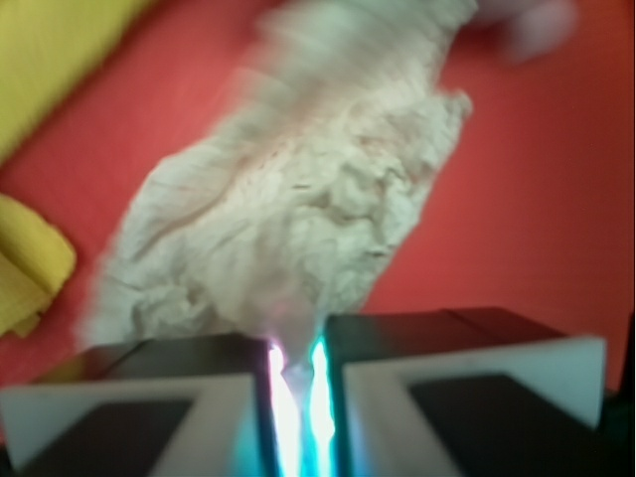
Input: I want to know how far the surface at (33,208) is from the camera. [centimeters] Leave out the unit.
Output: 9.9
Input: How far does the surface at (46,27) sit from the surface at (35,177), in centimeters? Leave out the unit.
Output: 4.6
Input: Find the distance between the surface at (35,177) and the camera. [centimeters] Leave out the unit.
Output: 9.9
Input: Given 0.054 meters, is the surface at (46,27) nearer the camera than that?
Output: No.
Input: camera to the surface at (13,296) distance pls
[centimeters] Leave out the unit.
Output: 9.4
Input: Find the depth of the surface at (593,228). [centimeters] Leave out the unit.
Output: 11.1
